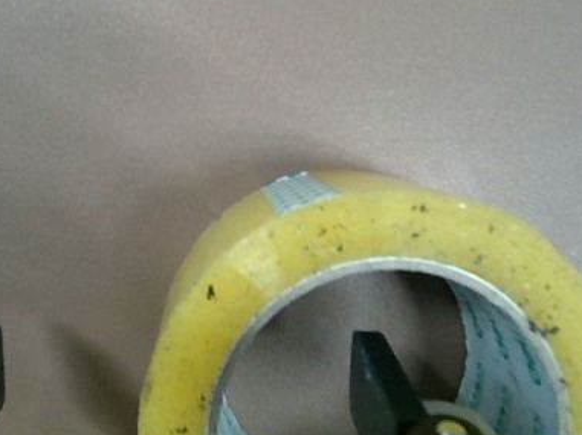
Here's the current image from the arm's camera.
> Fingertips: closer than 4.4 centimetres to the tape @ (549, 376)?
no
